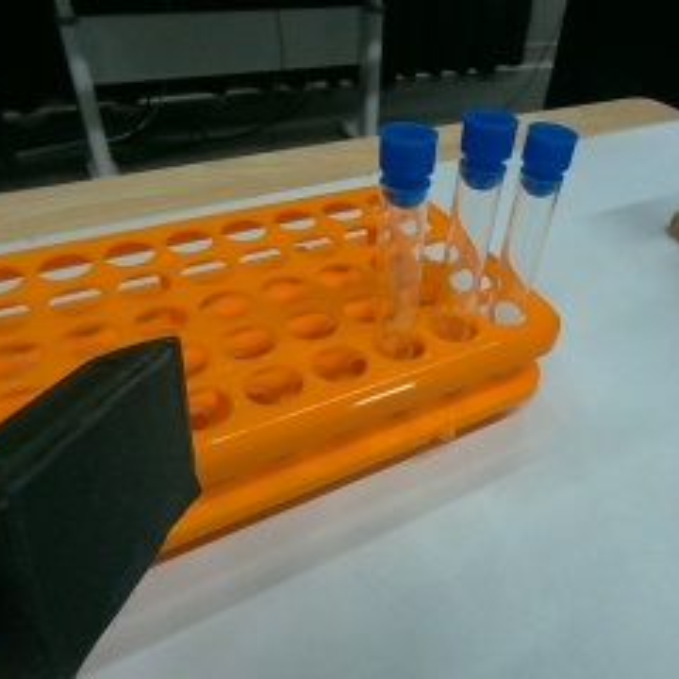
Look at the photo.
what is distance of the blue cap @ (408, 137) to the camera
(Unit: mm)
165 millimeters
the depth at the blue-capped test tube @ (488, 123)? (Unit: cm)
17.5 centimeters
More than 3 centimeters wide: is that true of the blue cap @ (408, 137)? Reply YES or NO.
NO
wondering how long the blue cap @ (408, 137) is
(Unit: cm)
2.2 centimeters
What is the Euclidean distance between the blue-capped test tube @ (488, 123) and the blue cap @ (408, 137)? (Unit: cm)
2.6 centimeters
